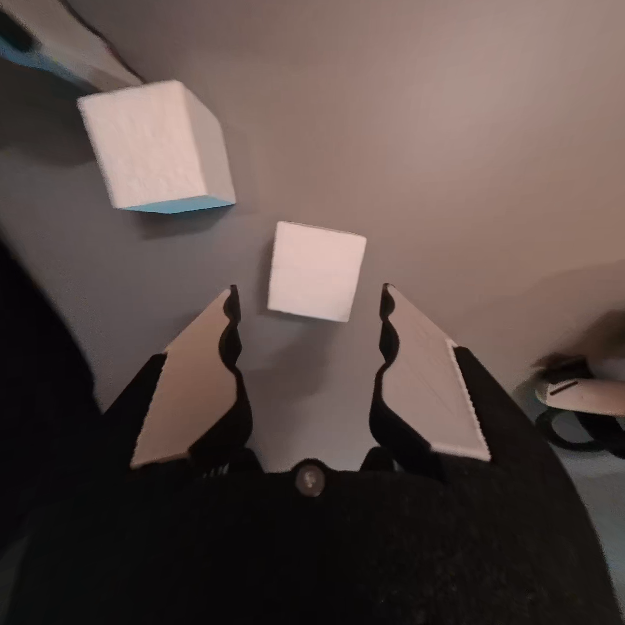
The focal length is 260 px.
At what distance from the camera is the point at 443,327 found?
0.667 ft

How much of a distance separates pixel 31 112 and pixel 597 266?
0.393 m

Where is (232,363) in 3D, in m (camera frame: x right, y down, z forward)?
(-0.030, 0.019, 0.099)

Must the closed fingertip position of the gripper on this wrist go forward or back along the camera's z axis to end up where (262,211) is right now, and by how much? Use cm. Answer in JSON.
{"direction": "forward", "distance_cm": 2.9}

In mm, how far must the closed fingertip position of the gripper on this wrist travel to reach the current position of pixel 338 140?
98

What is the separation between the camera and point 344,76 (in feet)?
0.511

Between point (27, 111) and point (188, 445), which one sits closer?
point (188, 445)

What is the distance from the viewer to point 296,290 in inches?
5.85

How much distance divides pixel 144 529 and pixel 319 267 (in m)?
0.121

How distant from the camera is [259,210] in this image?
0.596ft

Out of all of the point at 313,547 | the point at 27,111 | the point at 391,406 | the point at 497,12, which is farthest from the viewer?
the point at 27,111

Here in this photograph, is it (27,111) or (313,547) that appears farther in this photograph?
(27,111)

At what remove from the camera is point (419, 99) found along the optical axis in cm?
15.8

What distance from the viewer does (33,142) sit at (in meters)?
0.173

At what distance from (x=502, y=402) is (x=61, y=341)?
11.71 inches

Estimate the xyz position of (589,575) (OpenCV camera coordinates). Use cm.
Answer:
(4.6, 4.4, 4.3)

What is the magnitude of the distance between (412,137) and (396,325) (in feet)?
0.438

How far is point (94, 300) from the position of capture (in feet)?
0.679

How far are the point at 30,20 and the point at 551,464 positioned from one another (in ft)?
0.728

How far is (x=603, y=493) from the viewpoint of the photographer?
0.821 feet

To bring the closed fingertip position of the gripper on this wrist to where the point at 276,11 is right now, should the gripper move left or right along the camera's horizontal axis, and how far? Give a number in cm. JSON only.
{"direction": "left", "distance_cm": 2.0}

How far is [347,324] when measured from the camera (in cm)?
20.6

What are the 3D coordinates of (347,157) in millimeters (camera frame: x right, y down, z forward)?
(22, -100, 169)

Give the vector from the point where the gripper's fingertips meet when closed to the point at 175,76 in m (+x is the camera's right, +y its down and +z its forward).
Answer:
(-0.083, -0.129, 0.007)

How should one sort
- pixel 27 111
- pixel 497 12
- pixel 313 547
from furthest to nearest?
1. pixel 27 111
2. pixel 497 12
3. pixel 313 547

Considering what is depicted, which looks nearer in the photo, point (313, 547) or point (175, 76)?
point (313, 547)

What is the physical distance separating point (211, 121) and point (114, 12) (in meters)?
0.083
